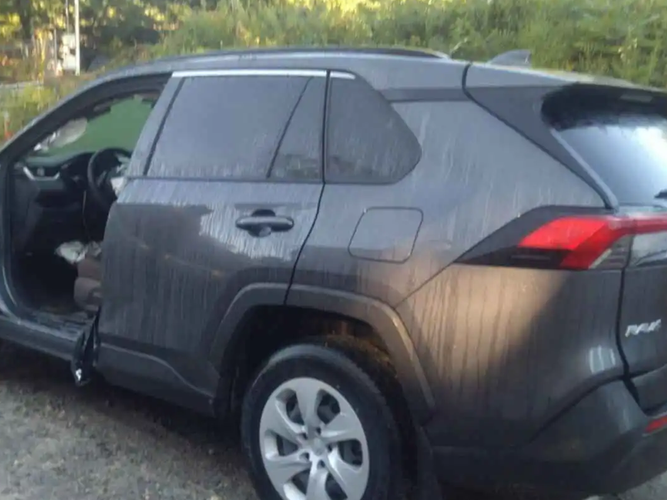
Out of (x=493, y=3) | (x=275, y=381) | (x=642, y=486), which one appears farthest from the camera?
(x=493, y=3)

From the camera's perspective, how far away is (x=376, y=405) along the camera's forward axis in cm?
350

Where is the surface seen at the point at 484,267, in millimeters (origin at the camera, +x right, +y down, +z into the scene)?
(473, 55, 3258)

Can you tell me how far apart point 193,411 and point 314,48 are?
1640mm

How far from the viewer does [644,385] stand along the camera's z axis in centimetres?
326

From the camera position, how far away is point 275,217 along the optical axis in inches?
151

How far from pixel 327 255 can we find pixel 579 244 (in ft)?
2.96

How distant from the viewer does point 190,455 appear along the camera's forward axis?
4.74 meters

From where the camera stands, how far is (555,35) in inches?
365

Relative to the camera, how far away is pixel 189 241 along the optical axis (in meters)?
4.13

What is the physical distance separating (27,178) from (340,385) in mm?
2775

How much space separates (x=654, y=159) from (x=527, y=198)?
65 centimetres

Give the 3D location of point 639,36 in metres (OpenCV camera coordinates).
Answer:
(2.56, -1.78, 8.74)

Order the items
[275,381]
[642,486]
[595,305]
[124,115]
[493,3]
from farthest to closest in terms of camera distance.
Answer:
[493,3] > [124,115] > [642,486] > [275,381] > [595,305]

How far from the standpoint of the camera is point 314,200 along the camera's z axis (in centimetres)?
377

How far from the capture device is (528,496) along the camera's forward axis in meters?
3.83

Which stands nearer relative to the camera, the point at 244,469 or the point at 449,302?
the point at 449,302

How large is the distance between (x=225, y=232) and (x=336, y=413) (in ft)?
2.78

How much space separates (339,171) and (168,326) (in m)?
1.03

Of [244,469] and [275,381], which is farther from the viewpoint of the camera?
[244,469]

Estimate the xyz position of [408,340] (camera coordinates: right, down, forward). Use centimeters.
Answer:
(25, 30, 340)

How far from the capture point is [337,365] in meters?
3.59

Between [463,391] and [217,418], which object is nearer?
[463,391]
